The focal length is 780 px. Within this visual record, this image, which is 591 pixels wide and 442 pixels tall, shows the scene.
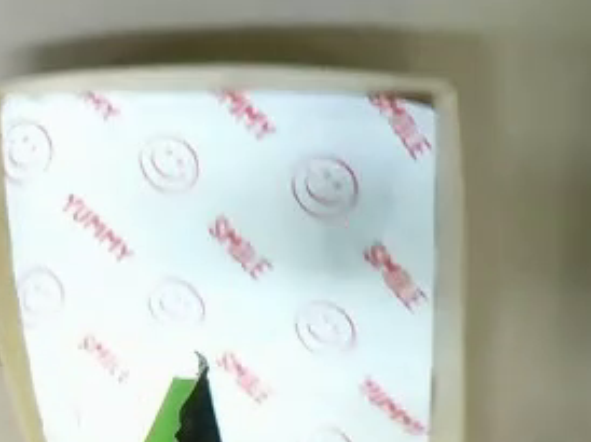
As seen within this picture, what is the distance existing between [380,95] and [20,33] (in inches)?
4.14

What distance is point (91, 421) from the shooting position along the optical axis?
251mm

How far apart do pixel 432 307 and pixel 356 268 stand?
0.023 m

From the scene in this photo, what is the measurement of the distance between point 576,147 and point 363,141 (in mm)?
55

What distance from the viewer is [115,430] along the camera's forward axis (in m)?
0.252

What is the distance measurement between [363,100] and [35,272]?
0.377ft

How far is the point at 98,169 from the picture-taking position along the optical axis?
220 millimetres

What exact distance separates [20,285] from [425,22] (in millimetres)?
145

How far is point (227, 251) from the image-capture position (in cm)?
22.1

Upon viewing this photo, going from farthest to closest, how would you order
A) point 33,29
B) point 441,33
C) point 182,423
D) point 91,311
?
1. point 91,311
2. point 33,29
3. point 441,33
4. point 182,423

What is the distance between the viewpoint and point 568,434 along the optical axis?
219 millimetres

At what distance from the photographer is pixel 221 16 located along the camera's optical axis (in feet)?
0.645

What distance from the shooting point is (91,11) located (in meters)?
0.205

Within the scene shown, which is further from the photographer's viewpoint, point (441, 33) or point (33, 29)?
point (33, 29)

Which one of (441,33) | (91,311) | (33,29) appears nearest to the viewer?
(441,33)

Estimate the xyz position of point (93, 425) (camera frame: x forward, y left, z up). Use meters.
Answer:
(0.252, 0.069, -0.068)

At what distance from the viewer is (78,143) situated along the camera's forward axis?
0.715 feet

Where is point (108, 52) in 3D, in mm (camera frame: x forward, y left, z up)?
(209, 52, 45)

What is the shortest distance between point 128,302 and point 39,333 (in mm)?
34

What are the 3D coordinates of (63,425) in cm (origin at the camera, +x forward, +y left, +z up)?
(25.5, 8.0, -7.0)

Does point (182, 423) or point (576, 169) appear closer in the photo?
point (182, 423)

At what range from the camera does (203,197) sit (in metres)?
0.216

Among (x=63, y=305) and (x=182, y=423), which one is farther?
(x=63, y=305)
